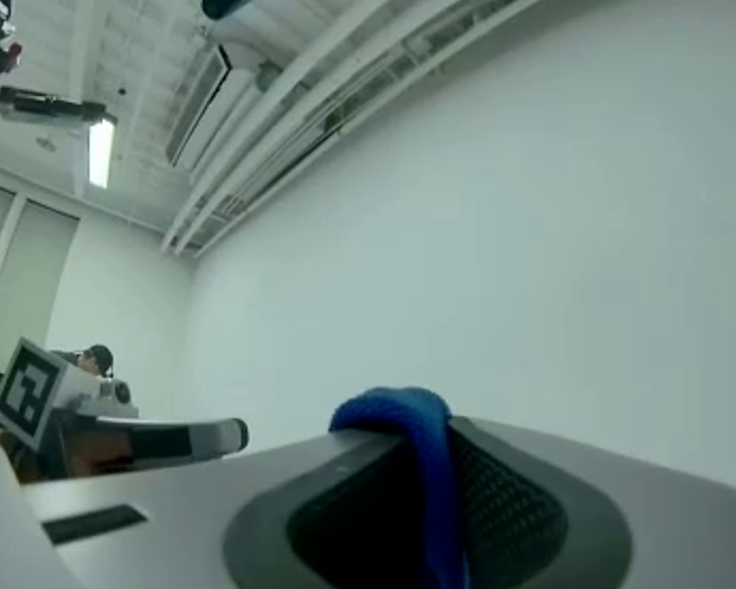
deeper of the spot at pixel (316, 389) and the spot at pixel (577, 69):
the spot at pixel (316, 389)
deeper of the spot at pixel (259, 205) and the spot at pixel (515, 1):
the spot at pixel (259, 205)
deeper of the spot at pixel (244, 71) and the spot at pixel (184, 304):
the spot at pixel (184, 304)
distance camera to the spot at pixel (647, 368):
52 centimeters
the spot at pixel (244, 71)–the spot at pixel (577, 69) distance:
157 centimeters
point-to-point distance the spot at pixel (515, 1)–the spot at pixel (259, 205):
228 centimeters
